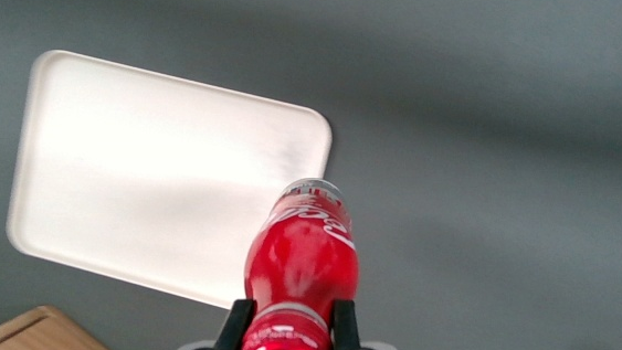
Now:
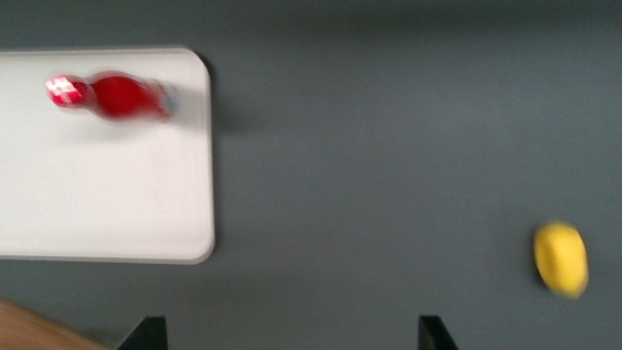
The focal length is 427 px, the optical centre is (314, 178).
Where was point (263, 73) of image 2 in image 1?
[385, 153]
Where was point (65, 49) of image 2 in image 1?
[190, 77]
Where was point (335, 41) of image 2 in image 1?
[466, 141]
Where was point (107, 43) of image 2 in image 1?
[235, 83]
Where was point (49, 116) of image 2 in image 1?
[154, 138]
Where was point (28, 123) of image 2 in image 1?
[130, 139]
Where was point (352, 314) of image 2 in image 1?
out of view
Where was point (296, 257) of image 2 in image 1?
hidden
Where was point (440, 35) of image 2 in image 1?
[570, 163]
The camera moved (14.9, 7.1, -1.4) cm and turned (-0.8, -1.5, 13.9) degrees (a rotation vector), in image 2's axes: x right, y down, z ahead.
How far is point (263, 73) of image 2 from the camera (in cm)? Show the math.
In image 1: (385, 153)
Lens distortion: small
Corrected for the turn = (385, 153) rotated by (0.8, 1.5, -13.9) degrees = (388, 129)
Disparity in x = 388 − 263 = 125 px
Pixels from centre = 388 − 314 = 74 px
Depth = (focal length × move right − pixels from centre × move ahead) ÷ disparity = (427 × 14.9 − 74 × (-1.4)) ÷ 125 = (6362.3 − (-103.6)) ÷ 125 = 6465.9 ÷ 125 = 51.7 cm
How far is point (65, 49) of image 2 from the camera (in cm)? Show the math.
In image 1: (190, 77)
Lens distortion: small
Corrected for the turn = (190, 77) rotated by (0.8, 1.5, -13.9) degrees = (180, 103)
Disparity in x = 180 − 65 = 115 px
Pixels from centre = 180 − 314 = -134 px
Depth = (focal length × move right − pixels from centre × move ahead) ÷ disparity = (427 × 14.9 − (-134) × (-1.4)) ÷ 115 = (6362.3 − 187.6) ÷ 115 = 6174.7 ÷ 115 = 53.7 cm
